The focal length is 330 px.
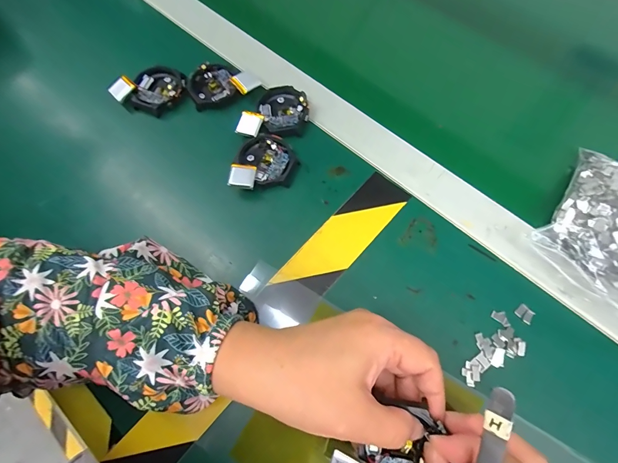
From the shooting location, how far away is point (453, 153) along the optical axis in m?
0.909

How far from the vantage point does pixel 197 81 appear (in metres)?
0.341

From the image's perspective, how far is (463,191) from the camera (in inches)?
11.47

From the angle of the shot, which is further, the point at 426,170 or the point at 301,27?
the point at 301,27

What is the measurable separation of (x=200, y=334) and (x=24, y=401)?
1130 mm

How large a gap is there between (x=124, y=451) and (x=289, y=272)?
6.63 inches

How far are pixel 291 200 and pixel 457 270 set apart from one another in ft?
0.489

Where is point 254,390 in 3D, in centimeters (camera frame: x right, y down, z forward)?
(-2.9, 8.4, 17.6)

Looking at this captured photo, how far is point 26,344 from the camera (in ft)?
0.610

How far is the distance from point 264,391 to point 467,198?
226mm

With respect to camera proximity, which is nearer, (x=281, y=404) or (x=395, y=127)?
(x=281, y=404)

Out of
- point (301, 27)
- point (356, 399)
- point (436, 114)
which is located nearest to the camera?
point (356, 399)

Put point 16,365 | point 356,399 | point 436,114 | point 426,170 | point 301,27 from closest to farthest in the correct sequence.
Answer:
point 356,399 → point 16,365 → point 426,170 → point 301,27 → point 436,114

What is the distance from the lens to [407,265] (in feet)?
0.882

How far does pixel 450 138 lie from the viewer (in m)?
0.886

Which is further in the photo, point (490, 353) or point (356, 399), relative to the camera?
point (490, 353)

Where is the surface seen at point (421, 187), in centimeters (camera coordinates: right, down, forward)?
(9.9, -3.9, 29.2)

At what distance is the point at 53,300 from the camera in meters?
0.188

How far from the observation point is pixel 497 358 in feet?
0.787

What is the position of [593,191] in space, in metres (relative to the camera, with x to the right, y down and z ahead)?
(0.227, -0.032, 0.265)

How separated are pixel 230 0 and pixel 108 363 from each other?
1.989 feet

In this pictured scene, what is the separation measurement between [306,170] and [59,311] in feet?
0.677

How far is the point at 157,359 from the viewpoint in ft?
0.583
